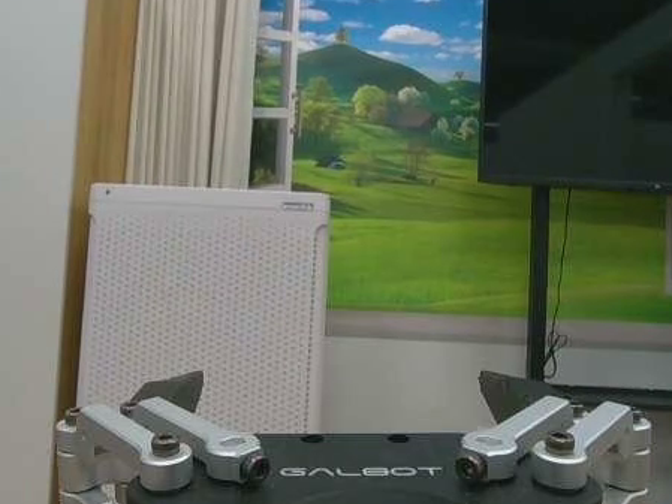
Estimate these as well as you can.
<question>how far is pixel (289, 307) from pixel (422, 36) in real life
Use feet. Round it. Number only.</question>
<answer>3</answer>
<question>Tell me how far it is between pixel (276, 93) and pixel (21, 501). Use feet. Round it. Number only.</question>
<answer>4</answer>
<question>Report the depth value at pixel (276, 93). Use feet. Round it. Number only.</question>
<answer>6</answer>
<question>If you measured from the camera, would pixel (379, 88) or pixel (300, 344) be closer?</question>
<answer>pixel (300, 344)</answer>
